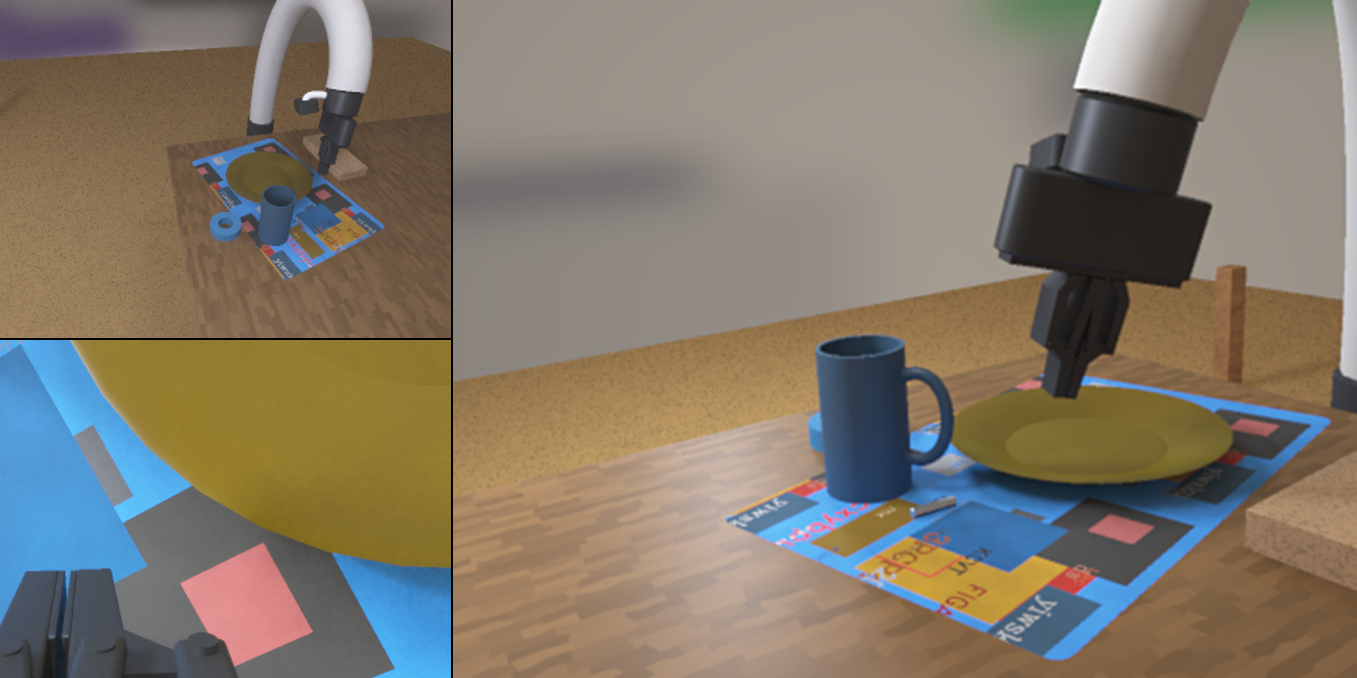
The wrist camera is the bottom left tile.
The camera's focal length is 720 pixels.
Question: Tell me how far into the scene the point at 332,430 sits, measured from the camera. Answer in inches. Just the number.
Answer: 8.1

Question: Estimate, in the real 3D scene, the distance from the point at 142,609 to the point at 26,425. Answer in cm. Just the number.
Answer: 7.0

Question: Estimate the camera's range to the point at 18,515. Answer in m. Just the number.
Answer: 0.230

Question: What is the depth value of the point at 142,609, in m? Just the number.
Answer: 0.233

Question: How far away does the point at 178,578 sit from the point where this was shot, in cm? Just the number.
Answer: 22.9

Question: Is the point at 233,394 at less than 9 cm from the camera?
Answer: No.

